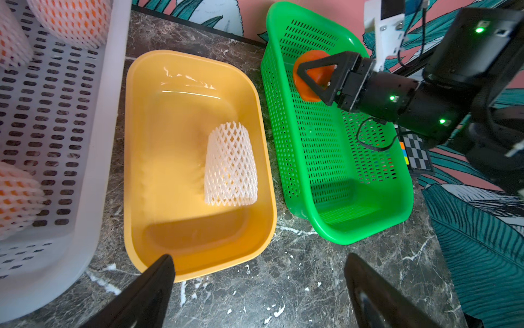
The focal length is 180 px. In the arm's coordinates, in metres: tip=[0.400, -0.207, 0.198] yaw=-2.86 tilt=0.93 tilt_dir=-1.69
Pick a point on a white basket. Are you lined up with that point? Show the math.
White basket: at (59, 94)
Spot straight below the gripper: (194, 245)
Error right in the image ≈ -0.173 m
Error up in the image ≈ 0.156 m
Image right, in the arm's axes = (cos(yaw), sin(yaw)) = (cos(-2.86), sin(-2.86)) = (-0.961, -0.278)
Image up, in the arm's axes = (-sin(yaw), cos(yaw)) = (0.278, -0.961)
Move = error right × image right + error up × image up = -0.173 × (-0.961, -0.278) + 0.156 × (0.278, -0.961) = (0.210, -0.102) m
Target = tip + move = (0.400, -0.207) + (0.210, -0.102) = (0.610, -0.309) m
Length of the move = √(0.210² + (-0.102)²) = 0.233 m
Lined up (within 0.02 m)? 0.233 ≥ 0.02, so no
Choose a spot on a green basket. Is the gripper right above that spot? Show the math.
Green basket: at (346, 185)
Spot straight below the gripper: (194, 245)
Error right in the image ≈ 0.310 m
Error up in the image ≈ 0.107 m
Image right, in the arm's axes = (cos(yaw), sin(yaw)) = (cos(-2.86), sin(-2.86)) = (-0.961, -0.278)
Image up, in the arm's axes = (-sin(yaw), cos(yaw)) = (0.278, -0.961)
Move = error right × image right + error up × image up = 0.310 × (-0.961, -0.278) + 0.107 × (0.278, -0.961) = (-0.268, -0.189) m
Target = tip + move = (0.400, -0.207) + (-0.268, -0.189) = (0.132, -0.396) m
Length of the move = √((-0.268)² + (-0.189)²) = 0.328 m
Lined up (within 0.02 m)? 0.328 ≥ 0.02, so no
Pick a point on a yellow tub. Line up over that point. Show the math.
Yellow tub: at (188, 93)
Spot straight below the gripper: (194, 245)
Error right in the image ≈ -0.035 m
Error up in the image ≈ 0.206 m
Image right, in the arm's axes = (cos(yaw), sin(yaw)) = (cos(-2.86), sin(-2.86)) = (-0.961, -0.278)
Image up, in the arm's axes = (-sin(yaw), cos(yaw)) = (0.278, -0.961)
Move = error right × image right + error up × image up = -0.035 × (-0.961, -0.278) + 0.206 × (0.278, -0.961) = (0.091, -0.188) m
Target = tip + move = (0.400, -0.207) + (0.091, -0.188) = (0.491, -0.395) m
Length of the move = √(0.091² + (-0.188)²) = 0.209 m
Lined up to begin with (within 0.02 m)? 0.209 ≥ 0.02, so no
